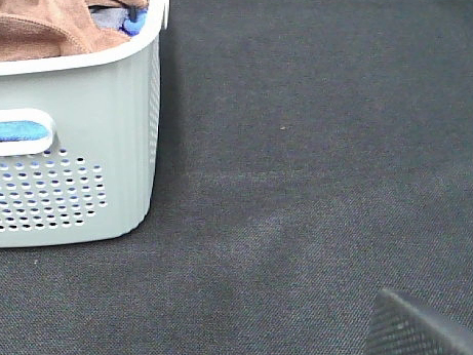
What about the pale grey perforated plastic basket @ (9, 186), within 170 millimeters of the jaw tips? Return JSON.
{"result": false}
